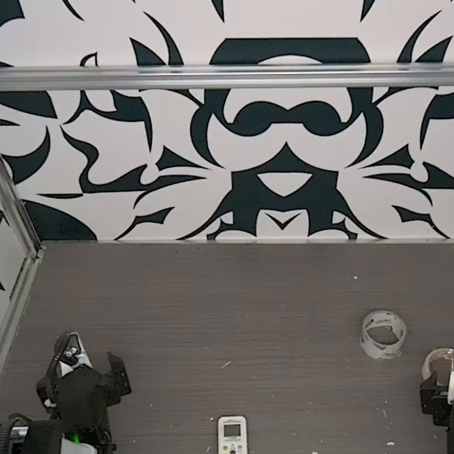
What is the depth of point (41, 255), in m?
1.229
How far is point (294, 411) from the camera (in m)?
0.966
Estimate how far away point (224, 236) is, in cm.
126.8
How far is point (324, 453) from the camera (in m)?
0.913
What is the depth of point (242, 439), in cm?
90.6
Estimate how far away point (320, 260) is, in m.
1.255
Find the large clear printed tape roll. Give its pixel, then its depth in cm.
(375, 350), 100.8 cm
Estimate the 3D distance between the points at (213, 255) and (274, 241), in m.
0.150
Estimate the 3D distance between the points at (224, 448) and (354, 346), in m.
0.336
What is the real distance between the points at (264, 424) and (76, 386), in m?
0.350
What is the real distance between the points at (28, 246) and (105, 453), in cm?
69.7
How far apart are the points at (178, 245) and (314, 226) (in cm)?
32.4
